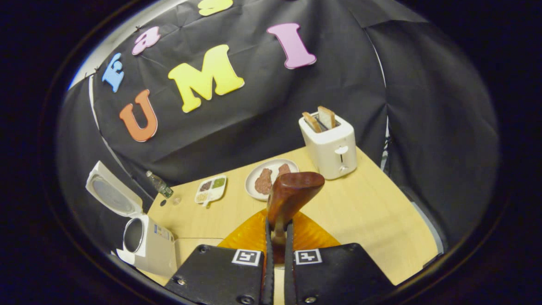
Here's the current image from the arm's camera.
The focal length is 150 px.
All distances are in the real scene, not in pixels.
The distance from point [170, 171] to point [237, 135] is 0.512 m.
Measured from the camera, point [354, 77] sits behind point [278, 207] by 0.492 m.
Relative to the camera, point [170, 171] sits at a depth of 0.767 m.
In camera coordinates, point [213, 91] has a depth of 0.613 m.
